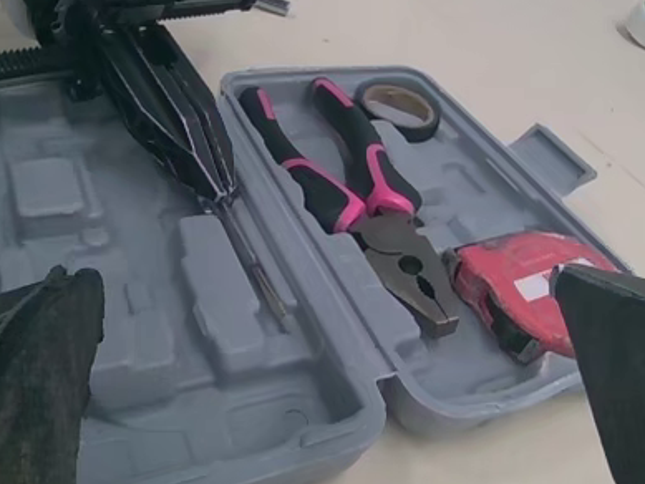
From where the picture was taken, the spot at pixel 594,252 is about 261 millimeters away.
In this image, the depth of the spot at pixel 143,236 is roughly 228 millimeters.
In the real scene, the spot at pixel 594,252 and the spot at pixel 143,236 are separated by 173 millimeters, point to point.
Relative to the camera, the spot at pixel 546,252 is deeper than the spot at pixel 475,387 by 35 millimeters.
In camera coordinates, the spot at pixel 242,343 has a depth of 199 millimeters.
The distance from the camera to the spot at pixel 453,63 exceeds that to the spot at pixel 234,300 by 216 millimeters.
